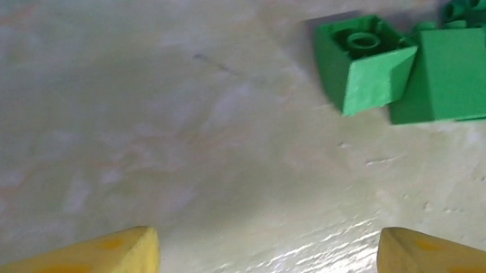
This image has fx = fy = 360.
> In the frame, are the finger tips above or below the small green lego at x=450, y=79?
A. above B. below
B. below
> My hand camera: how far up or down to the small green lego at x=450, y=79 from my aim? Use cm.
Up 1 cm.
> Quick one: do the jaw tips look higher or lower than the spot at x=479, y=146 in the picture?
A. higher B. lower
B. lower
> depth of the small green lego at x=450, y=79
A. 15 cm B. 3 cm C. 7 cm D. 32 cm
A. 15 cm
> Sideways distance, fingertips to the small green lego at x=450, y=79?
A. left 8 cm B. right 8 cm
B. right 8 cm
